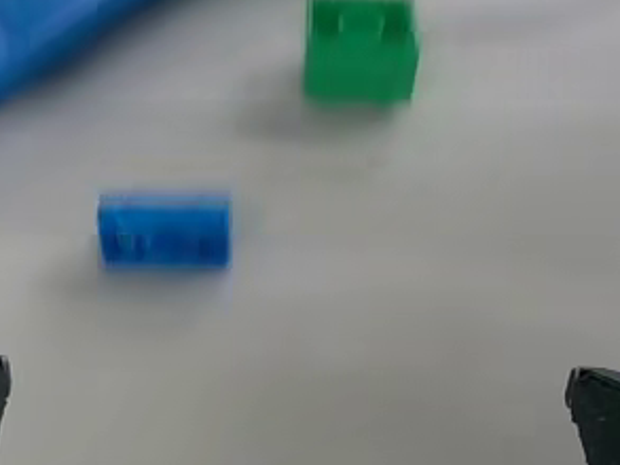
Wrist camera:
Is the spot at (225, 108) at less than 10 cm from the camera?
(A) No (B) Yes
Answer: A
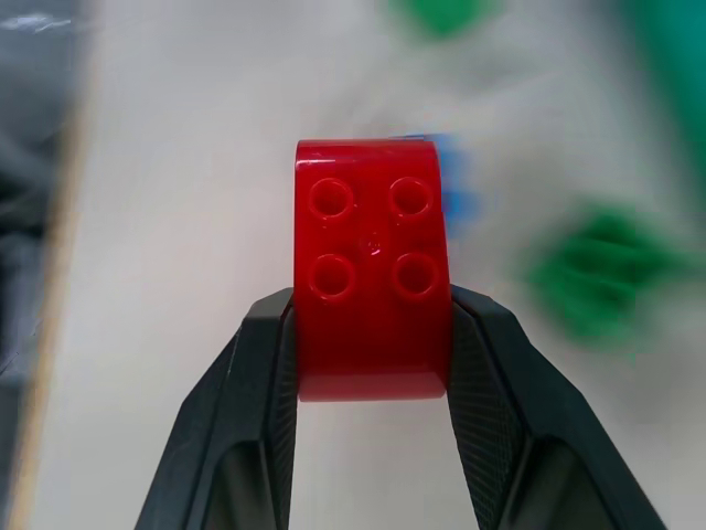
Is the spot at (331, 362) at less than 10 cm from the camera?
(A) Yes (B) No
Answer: A
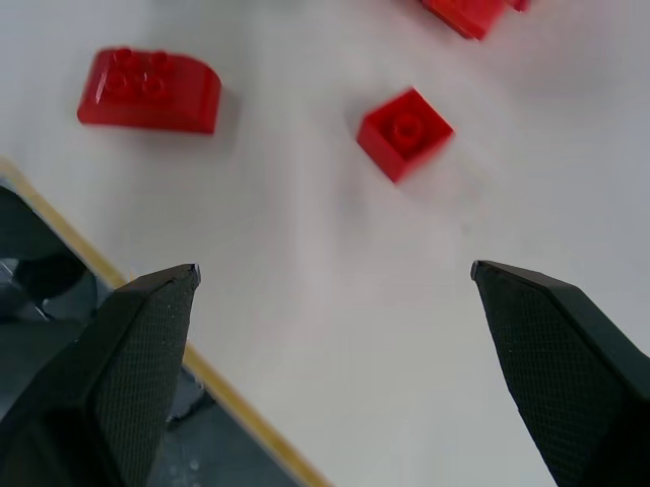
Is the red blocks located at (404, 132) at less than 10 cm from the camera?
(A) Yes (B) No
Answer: B
